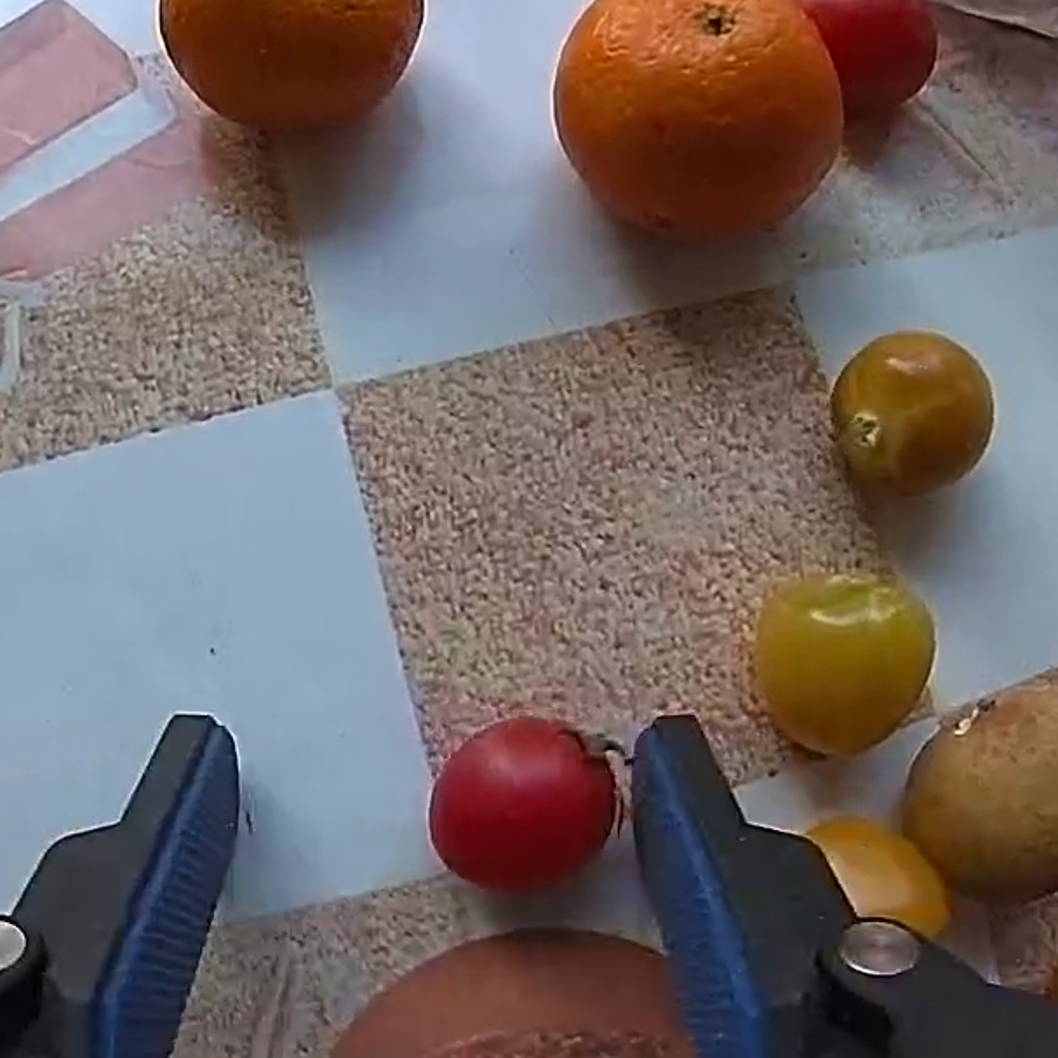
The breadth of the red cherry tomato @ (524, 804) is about 2.1 cm.
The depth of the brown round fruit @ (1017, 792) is 10.4 cm.
